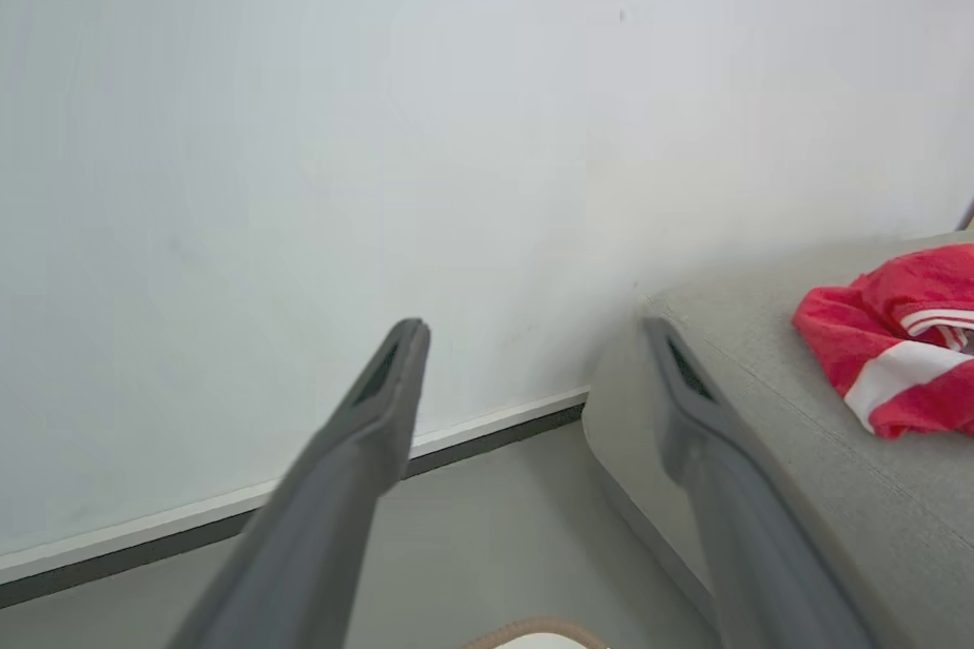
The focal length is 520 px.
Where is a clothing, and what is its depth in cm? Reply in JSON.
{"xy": [937, 341], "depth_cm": 41.6}
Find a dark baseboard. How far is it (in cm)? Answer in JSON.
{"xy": [34, 587], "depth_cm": 48.8}
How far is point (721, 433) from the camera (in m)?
0.075
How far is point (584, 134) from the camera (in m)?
0.573
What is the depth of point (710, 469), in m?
0.073
